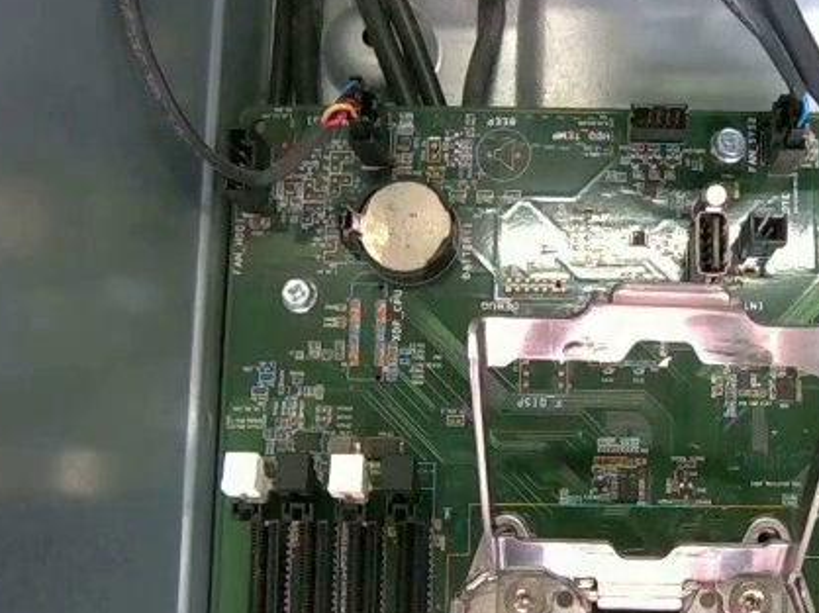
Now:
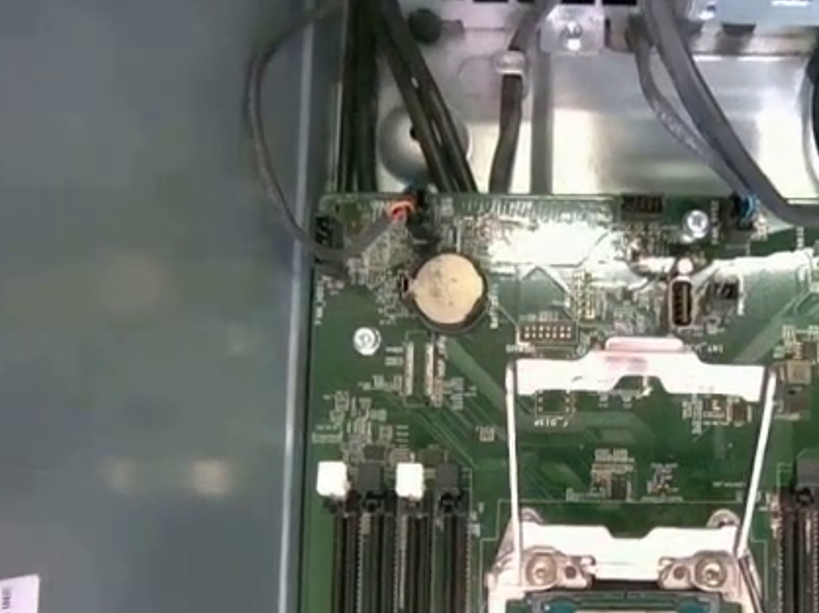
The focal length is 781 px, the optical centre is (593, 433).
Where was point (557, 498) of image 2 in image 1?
[547, 501]
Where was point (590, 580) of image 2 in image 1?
[591, 610]
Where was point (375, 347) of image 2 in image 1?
[310, 304]
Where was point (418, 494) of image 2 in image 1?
[360, 495]
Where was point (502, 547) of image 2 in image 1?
[474, 565]
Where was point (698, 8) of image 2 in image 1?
out of view
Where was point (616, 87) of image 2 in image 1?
out of view
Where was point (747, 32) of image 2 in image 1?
out of view
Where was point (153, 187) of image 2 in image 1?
out of view
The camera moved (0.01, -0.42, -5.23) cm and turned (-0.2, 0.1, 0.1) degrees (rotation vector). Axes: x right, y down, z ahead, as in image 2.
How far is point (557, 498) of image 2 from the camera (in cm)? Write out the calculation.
Match in image 1: (547, 501)
Lens distortion: small
Corrected for the turn = (547, 501) rotated by (0.2, -0.1, -0.1) degrees = (546, 498)
Disparity in x = 546 − 557 = -11 px
Pixels from centre = 546 − 593 = -47 px
Depth = (focal length × move right − pixels from centre × move ahead) / disparity = (781 × 0.01 − (-47) × (-5.23)) / (-11) = (7.81 − 245.81) / (-11) = -238 / (-11) = 21.6 cm
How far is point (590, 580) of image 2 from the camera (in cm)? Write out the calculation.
Match in image 1: (591, 610)
Lens distortion: small
Corrected for the turn = (591, 610) rotated by (0.2, -0.1, -0.1) degrees = (590, 607)
Disparity in y = 607 − 580 = 27 px
Pixels from centre = 607 − 433 = 174 px
Depth = (focal length × move down − pixels from centre × move ahead) / disparity = (781 × (-0.42) − 174 × (-5.23)) / 27 = (-328.02 − (-910.02)) / 27 = 582 / 27 = 21.6 cm
